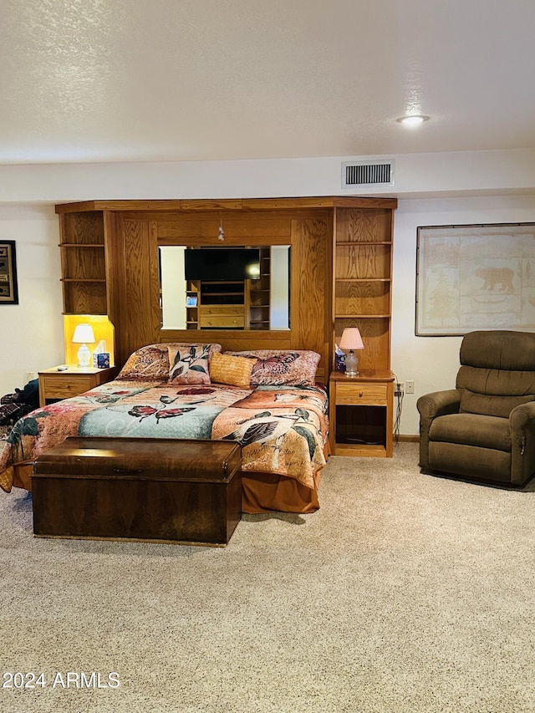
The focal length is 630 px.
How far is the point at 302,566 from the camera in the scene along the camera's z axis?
126 inches

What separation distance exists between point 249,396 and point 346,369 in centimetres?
108

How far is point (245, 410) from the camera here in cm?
417

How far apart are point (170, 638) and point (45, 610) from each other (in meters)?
0.63

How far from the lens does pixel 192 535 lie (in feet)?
11.2

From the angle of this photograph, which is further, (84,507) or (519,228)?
(519,228)

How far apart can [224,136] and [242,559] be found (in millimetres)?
2839

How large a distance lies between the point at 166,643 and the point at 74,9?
248 cm

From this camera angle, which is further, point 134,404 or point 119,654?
point 134,404

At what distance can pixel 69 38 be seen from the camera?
8.64 feet

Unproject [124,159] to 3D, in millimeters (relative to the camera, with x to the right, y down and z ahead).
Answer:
(-1186, -1632, 5176)

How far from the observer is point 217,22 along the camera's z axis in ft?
8.07

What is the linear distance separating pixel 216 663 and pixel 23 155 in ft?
13.7

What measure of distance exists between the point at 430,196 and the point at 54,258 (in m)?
3.52

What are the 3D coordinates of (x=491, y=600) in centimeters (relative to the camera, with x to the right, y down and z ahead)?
(102, 111, 285)

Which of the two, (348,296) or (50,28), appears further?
(348,296)

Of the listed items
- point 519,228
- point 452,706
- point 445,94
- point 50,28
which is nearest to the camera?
point 452,706

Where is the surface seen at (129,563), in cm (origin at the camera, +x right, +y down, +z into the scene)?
(-71, 107, 322)

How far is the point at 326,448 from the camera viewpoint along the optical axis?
195 inches

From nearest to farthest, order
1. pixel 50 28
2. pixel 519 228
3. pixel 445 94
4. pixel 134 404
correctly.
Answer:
pixel 50 28, pixel 445 94, pixel 134 404, pixel 519 228

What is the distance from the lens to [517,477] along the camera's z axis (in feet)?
14.1

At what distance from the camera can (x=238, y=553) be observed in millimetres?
3328

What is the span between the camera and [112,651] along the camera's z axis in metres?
2.45
